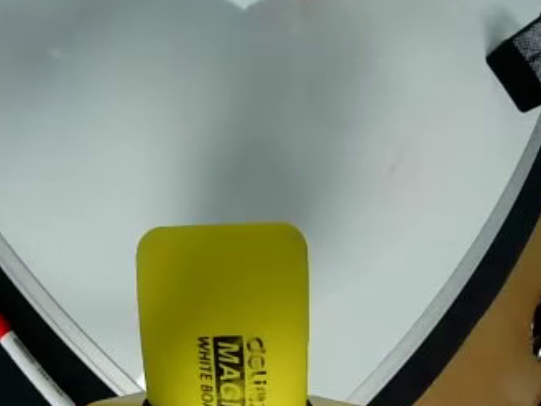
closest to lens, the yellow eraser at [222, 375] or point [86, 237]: the yellow eraser at [222, 375]
